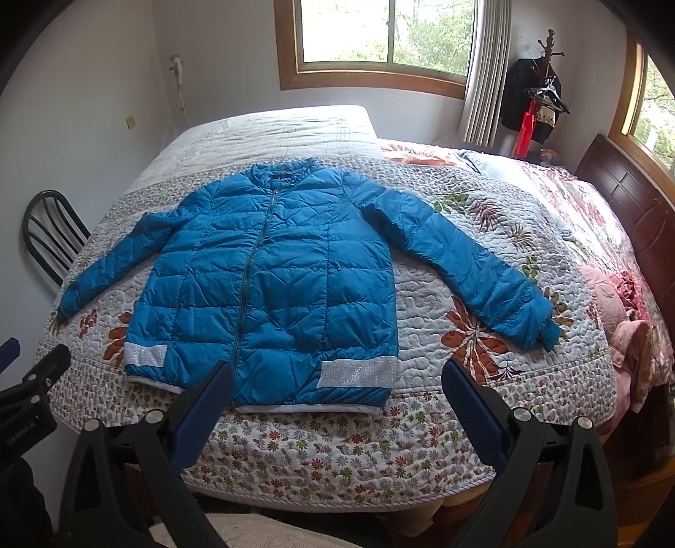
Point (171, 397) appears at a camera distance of two hundred ninety-nine millimetres.
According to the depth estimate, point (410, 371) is three hundred twenty-nine millimetres from the camera.
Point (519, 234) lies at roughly four hundred eighty-eight millimetres from the camera.
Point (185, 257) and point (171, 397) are two hundred fifty-eight millimetres apart.
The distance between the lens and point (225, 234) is four hundred sixty-five millimetres.
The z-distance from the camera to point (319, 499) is two hundred thirty-three millimetres.
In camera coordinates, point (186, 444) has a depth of sixty-six millimetres.
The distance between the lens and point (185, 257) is four hundred twenty-eight millimetres.
